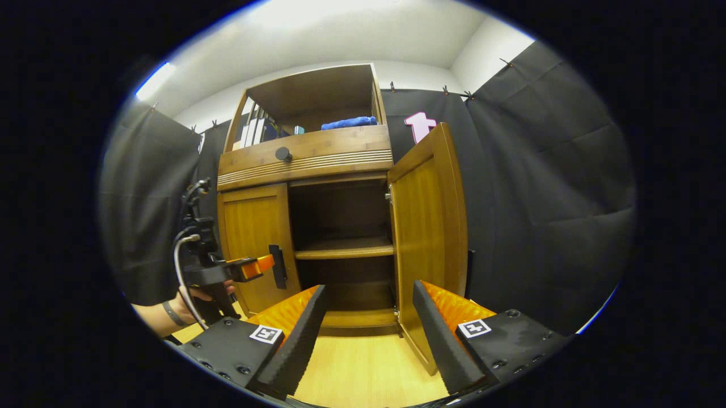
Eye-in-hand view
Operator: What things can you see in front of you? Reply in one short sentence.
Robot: I can see a wooden cabinet with an open door, a blue item on its upper shelf, dark curtains, a person's hand holding a gripper device, and my own gripper jaws.
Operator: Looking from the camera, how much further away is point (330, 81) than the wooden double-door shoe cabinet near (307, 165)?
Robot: Roughly 7 in
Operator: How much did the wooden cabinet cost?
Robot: I can't tell the cabinet's price from a photo.
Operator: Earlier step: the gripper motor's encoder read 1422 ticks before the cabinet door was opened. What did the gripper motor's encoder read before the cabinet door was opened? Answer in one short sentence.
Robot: It read 1422 ticks.
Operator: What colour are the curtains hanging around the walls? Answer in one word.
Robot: Black
